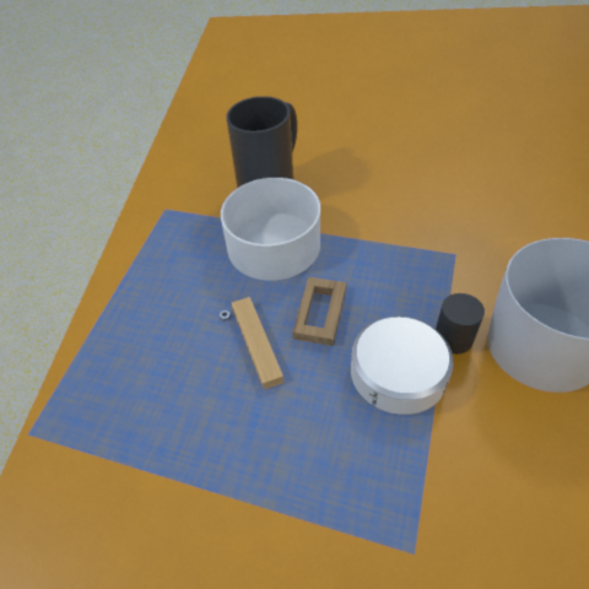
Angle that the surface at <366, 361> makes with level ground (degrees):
1°
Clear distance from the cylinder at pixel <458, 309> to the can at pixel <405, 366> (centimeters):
0.7 cm
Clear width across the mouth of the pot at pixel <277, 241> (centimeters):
10.1 cm
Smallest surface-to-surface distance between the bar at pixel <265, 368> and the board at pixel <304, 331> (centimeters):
2.5 cm
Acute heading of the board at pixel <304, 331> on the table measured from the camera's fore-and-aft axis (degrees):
16°
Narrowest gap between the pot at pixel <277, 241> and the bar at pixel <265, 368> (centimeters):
3.4 cm
